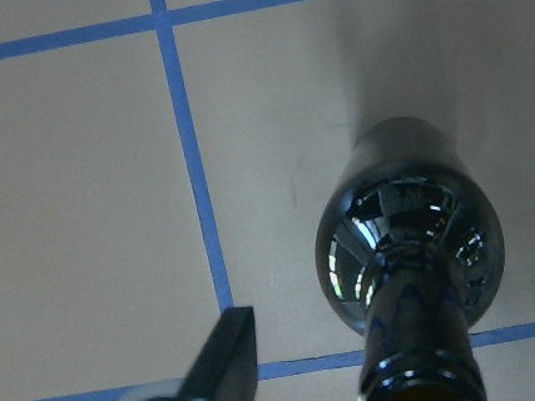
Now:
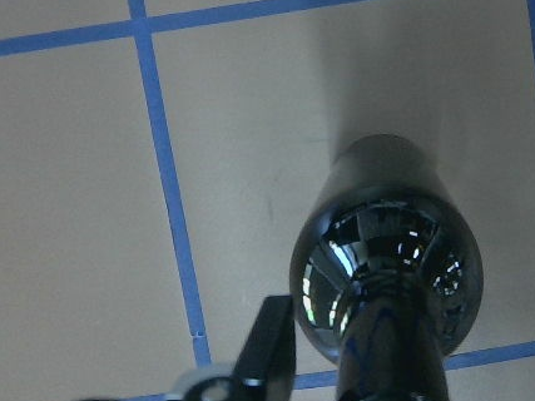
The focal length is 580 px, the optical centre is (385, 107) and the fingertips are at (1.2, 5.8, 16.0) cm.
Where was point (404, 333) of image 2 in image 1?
[428, 302]
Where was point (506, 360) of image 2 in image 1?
[532, 336]
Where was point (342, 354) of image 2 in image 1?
[369, 327]
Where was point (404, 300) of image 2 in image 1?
[427, 271]
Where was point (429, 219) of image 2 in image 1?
[449, 194]
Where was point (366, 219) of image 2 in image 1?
[387, 195]
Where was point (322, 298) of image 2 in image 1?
[348, 273]
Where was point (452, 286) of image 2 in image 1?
[474, 257]
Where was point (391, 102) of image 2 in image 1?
[409, 85]
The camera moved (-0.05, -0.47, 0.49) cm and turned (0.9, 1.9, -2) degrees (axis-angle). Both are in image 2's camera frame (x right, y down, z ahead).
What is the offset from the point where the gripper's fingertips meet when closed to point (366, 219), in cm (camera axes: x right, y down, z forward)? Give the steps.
Match in image 1: (387, 195)
Lens distortion: small
Corrected for the turn = (387, 195) rotated by (-0.9, -1.9, 2) degrees = (365, 204)
Shift in y = 204 − 219 = -15 px
Pixels from centre = 204 − 107 = 97 px
Depth = (focal length × move down − pixels from centre × move ahead) ÷ shift = (580 × (-0.47) − 97 × 0.49) ÷ (-15) = (-272.6 − 47.53) ÷ (-15) = -320.13 ÷ (-15) = 21.3 cm
Right of the camera = (x − centre x) × depth ÷ focal length = (366 − 385) × 21.3 ÷ 580 = -0.7 cm
Down from the camera = (y − centre y) × depth ÷ focal length = (219 − 107) × 21.3 ÷ 580 = 4.1 cm
Offset = (right, down, depth) − fingertips = (-0.7, 4.1, 21.3) − (1.2, 5.8, 16.0) = (-1.9, -1.7, 5.3) cm
Between the fingers? no
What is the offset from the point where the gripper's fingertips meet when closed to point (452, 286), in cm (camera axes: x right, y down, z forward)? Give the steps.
Match in image 1: (474, 257)
Lens distortion: small
Corrected for the turn = (474, 257) rotated by (-0.9, -1.9, 2) degrees = (449, 269)
Shift in y = 269 − 286 = -17 px
Pixels from centre = 269 − 107 = 162 px
Depth = (focal length × move down − pixels from centre × move ahead) ÷ shift = (580 × (-0.47) − 162 × 0.49) ÷ (-17) = (-272.6 − 79.38) ÷ (-17) = -351.98 ÷ (-17) = 20.7 cm
Right of the camera = (x − centre x) × depth ÷ focal length = (452 − 385) × 20.7 ÷ 580 = 2.4 cm
Down from the camera = (y − centre y) × depth ÷ focal length = (286 − 107) × 20.7 ÷ 580 = 6.4 cm
Offset = (right, down, depth) − fingertips = (2.4, 6.4, 20.7) − (1.2, 5.8, 16.0) = (1.2, 0.6, 4.7) cm
Between the fingers? no
